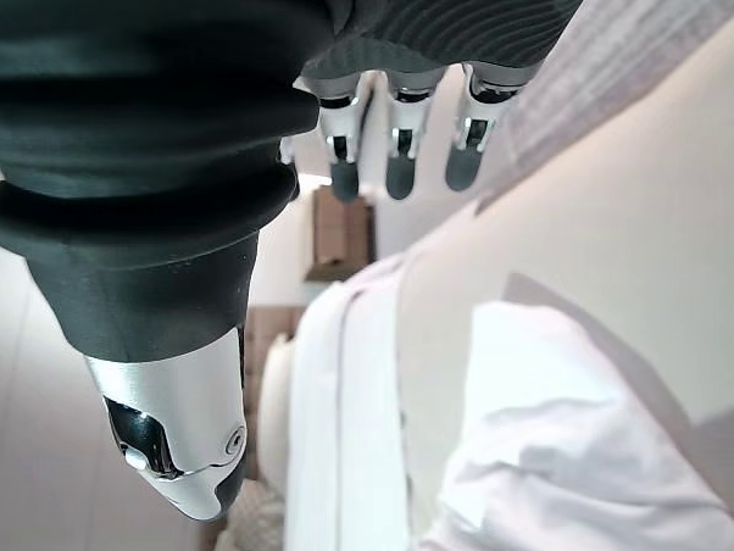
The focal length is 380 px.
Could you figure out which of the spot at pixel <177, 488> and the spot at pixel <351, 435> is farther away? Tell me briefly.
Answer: The spot at pixel <351, 435> is deeper.
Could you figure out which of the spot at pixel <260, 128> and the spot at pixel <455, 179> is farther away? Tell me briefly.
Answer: The spot at pixel <455, 179> is deeper.
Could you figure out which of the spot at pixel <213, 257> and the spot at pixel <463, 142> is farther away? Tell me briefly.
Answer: The spot at pixel <463, 142> is deeper.
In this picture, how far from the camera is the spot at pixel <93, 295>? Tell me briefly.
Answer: That's 6.5cm.
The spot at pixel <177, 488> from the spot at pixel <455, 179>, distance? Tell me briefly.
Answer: Straight line: 15.2cm.
